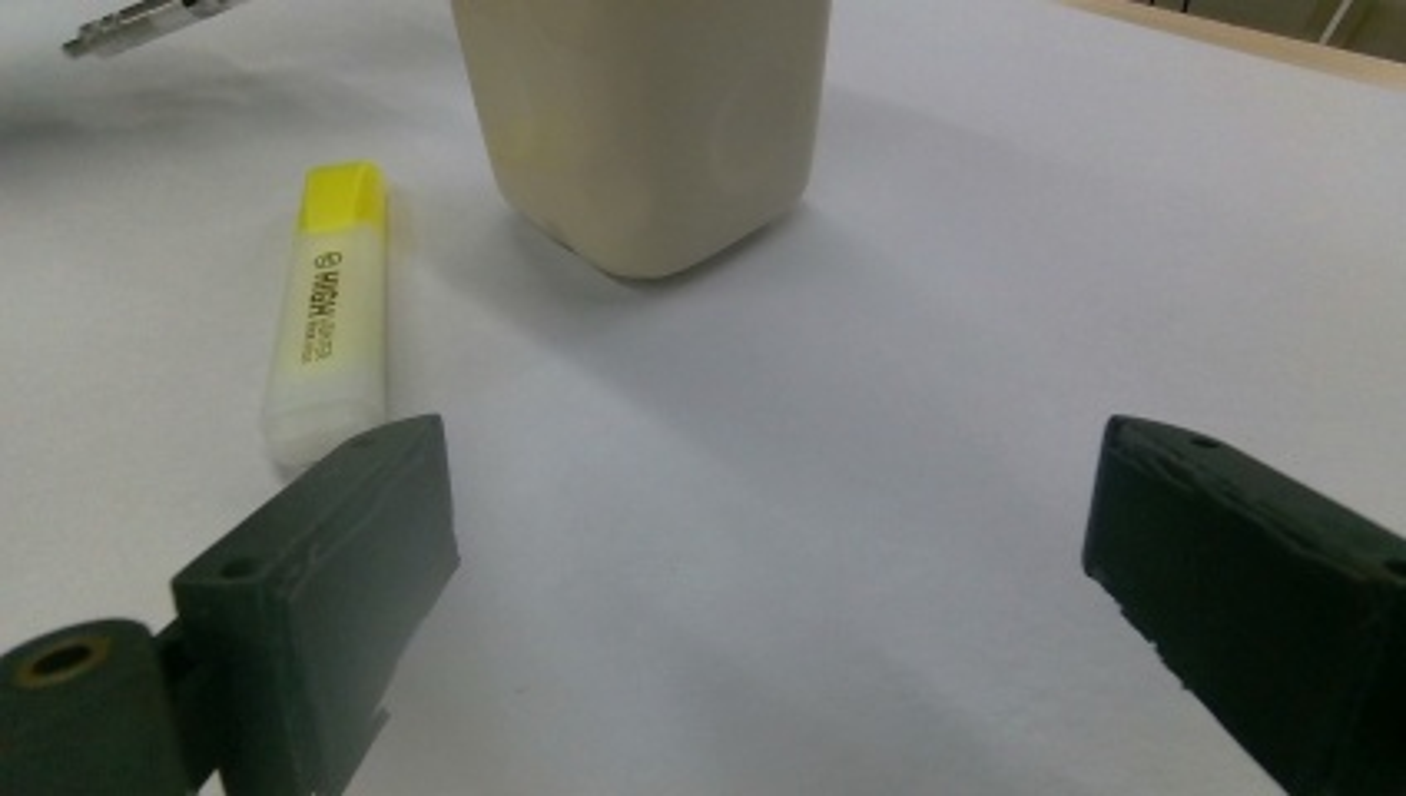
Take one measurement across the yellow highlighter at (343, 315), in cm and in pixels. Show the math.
True size ≈ 2.4 cm
Edges: (282, 314), (381, 316)
Apparent size = √((381 − 282)² + (316 − 314)²) = 99 px
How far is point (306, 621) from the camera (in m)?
0.061
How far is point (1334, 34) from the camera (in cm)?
110.1
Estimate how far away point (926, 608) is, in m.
0.138
